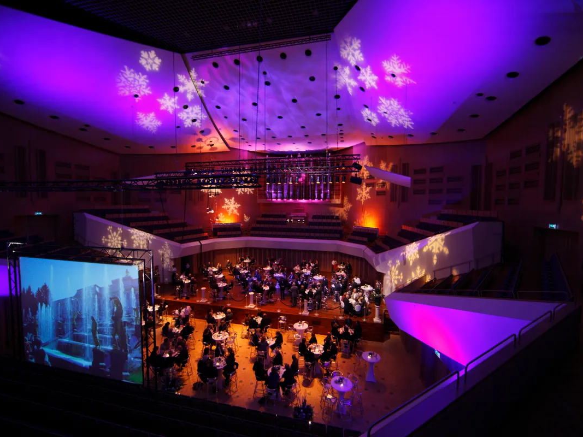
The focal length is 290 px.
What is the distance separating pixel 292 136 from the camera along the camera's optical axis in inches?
583

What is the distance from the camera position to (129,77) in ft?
32.6

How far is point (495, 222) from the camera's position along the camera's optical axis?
27.2 ft

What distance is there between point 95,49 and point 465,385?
1151cm

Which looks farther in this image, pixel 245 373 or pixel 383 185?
pixel 383 185

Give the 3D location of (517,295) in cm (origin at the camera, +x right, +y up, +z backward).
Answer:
(395, -135, -500)

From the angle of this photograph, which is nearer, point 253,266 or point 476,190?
point 476,190

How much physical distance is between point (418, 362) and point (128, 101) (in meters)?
13.1

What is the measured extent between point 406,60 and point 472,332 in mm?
6368

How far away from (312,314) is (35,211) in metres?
12.7

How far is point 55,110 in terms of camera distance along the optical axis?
11.3 m

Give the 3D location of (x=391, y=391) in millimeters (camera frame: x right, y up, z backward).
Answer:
(2275, -3932, -6538)

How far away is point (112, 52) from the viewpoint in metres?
8.88

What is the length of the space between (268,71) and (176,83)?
138 inches

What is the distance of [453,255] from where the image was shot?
835 cm

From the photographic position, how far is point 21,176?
1235cm

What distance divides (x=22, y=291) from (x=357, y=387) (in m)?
8.43

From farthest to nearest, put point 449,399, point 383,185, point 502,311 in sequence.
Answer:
1. point 383,185
2. point 502,311
3. point 449,399

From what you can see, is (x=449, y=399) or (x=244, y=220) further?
(x=244, y=220)

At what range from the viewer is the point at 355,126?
12.9 metres

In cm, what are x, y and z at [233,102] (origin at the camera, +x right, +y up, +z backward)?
(-236, 475, -1193)

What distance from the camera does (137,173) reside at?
17629 mm

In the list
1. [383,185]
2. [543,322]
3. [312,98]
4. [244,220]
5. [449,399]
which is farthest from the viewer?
[244,220]
